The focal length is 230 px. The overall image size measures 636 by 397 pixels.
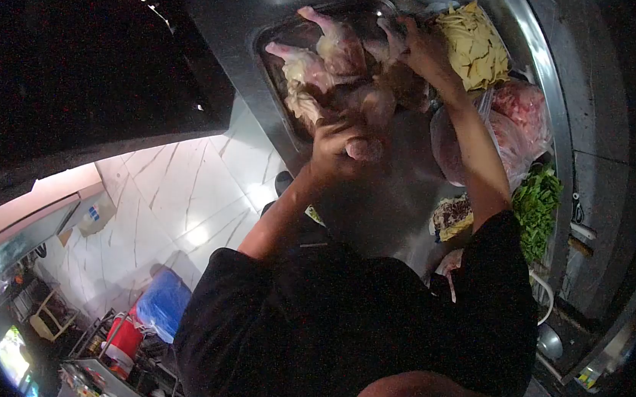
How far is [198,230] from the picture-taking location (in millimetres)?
1331

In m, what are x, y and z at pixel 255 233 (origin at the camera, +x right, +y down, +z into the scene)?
(-0.099, 0.056, 0.362)

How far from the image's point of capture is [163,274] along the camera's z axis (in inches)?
51.82

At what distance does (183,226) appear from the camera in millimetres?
1314

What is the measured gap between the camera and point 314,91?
1.273 ft

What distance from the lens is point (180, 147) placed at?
3.766 ft

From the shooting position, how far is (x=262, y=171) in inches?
49.64

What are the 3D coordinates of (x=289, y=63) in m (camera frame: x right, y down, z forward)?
(-0.051, -0.247, 0.373)

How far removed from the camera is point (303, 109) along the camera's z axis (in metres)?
0.343

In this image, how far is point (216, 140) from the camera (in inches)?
46.01

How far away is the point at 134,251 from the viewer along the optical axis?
1380mm

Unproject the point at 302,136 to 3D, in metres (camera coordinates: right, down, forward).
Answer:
(-0.027, -0.109, 0.403)
